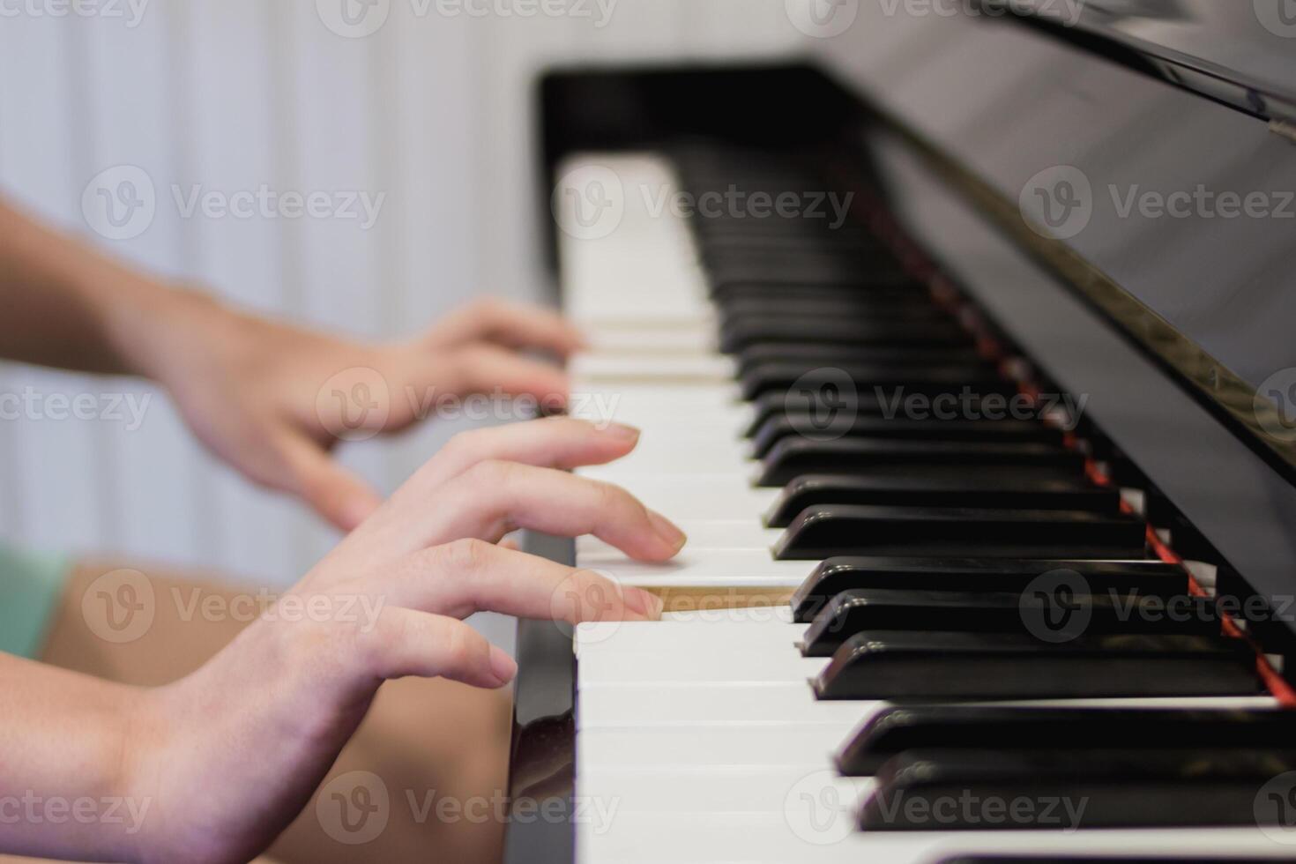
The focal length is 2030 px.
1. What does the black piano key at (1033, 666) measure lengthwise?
8.9 cm
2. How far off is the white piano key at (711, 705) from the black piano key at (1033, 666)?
6.5 cm
